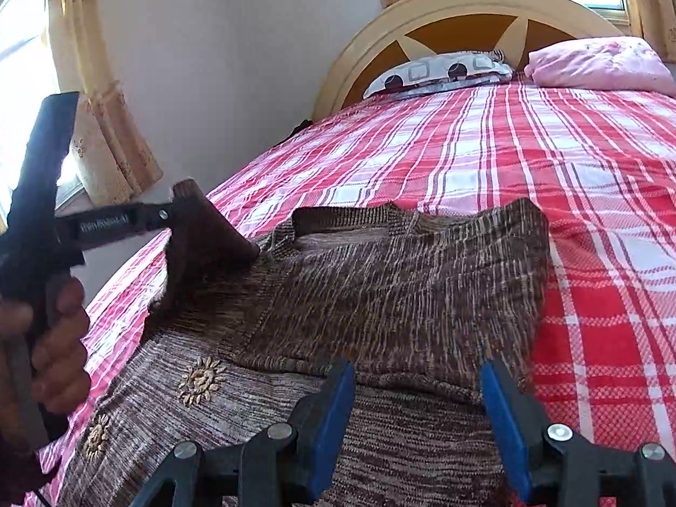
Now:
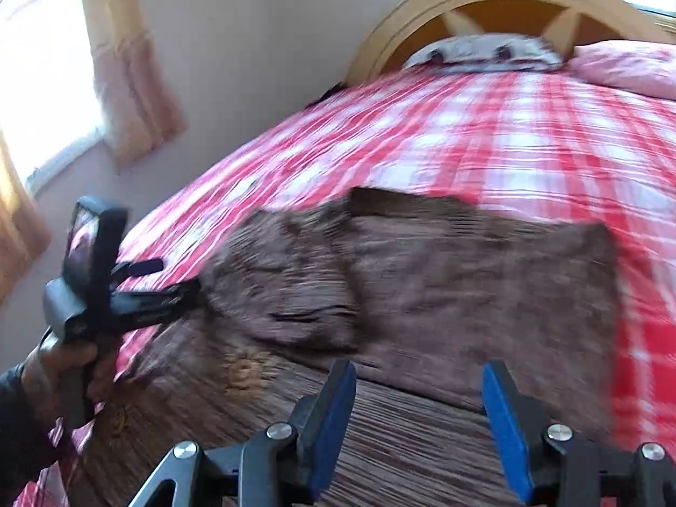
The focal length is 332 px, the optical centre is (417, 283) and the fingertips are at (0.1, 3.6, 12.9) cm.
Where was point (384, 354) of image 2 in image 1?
[316, 348]
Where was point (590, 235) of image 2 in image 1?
[513, 214]
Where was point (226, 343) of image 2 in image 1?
[186, 357]
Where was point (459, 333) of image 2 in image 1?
[381, 321]
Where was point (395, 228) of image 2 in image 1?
[338, 240]
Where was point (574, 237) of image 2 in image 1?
[499, 219]
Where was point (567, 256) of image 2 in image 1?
[490, 238]
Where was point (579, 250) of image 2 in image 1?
[502, 230]
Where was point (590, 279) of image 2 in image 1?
[514, 256]
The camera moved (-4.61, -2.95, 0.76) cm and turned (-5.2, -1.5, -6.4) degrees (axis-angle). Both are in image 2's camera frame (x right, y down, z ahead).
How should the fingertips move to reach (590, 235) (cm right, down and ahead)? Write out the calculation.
Match in image 1: (513, 214)
Lens distortion: too large to triangulate
Depth ≈ 23.4 cm
Right of the camera ≈ 13.7 cm
Down from the camera ≈ -3.8 cm
Offset = (right, down, depth) − fingertips = (13.7, -3.8, 23.4) − (0.1, 3.6, 12.9) = (13.6, -7.4, 10.5) cm
If I closed now, would that point be between the fingertips? no
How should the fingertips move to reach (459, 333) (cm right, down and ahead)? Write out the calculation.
Match in image 1: (381, 321)
Lens distortion: small
With the camera's turn undone = (381, 321) rotated by (5.2, 1.5, 6.4) degrees = (388, 287)
Disparity in x = 388 − 459 = -71 px
Pixels from centre = 388 − 417 = -29 px
Depth = (focal length × move right − pixels from centre × move ahead) / disparity = (332 × (-4.61) − (-29) × 0.76) / (-71) = (-1530.52 − (-22.04)) / (-71) = -1508.48 / (-71) = 21.2 cm
Right of the camera = (x − centre x) × depth / focal length = (459 − 417) × 21.2 / 332 = 2.7 cm
Down from the camera = (y − centre y) × depth / focal length = (333 − 283) × 21.2 / 332 = 3.2 cm
Offset = (right, down, depth) − fingertips = (2.7, 3.2, 21.2) − (0.1, 3.6, 12.9) = (2.6, -0.4, 8.3) cm
If I closed now, would that point be between the fingertips? no
